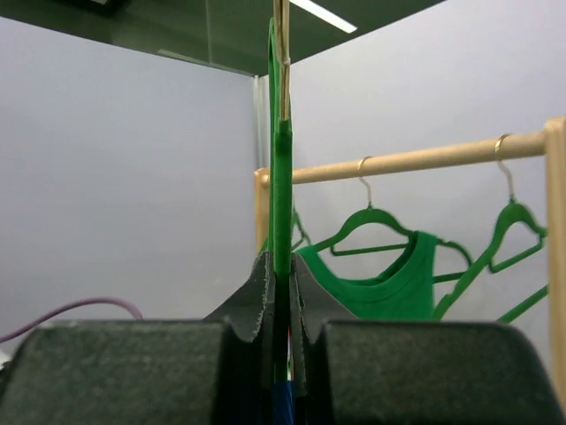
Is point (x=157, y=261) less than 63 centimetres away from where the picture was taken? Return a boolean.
False
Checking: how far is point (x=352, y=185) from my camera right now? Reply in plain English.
The z-distance from the camera to point (x=352, y=185) is 91.7 centimetres.
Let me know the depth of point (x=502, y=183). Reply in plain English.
From the viewpoint of this photo, point (x=502, y=183) is 66.9 centimetres away.
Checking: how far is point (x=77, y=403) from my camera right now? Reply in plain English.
The distance between the camera and point (x=77, y=403) comes out to 3.0 centimetres.
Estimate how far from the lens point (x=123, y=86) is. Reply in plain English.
Along the camera's viewing axis, point (x=123, y=86) is 86.3 centimetres out.
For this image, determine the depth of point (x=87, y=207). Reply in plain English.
From the lens, point (x=87, y=207) is about 80.7 centimetres away.
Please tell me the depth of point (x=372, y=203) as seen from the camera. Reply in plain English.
Point (x=372, y=203) is at a depth of 87.6 centimetres.
